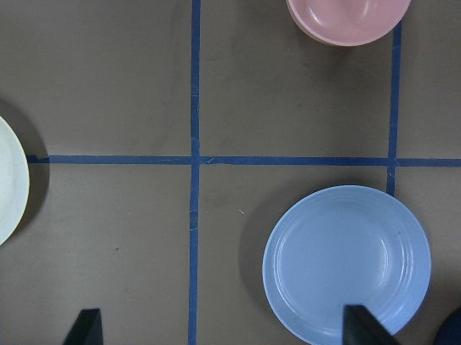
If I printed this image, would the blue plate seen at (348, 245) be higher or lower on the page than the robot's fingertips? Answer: Higher
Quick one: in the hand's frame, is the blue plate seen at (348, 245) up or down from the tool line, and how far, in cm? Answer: Down by 6.6cm
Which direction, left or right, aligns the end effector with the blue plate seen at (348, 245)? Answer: Right
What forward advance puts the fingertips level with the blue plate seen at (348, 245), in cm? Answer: 31.8cm
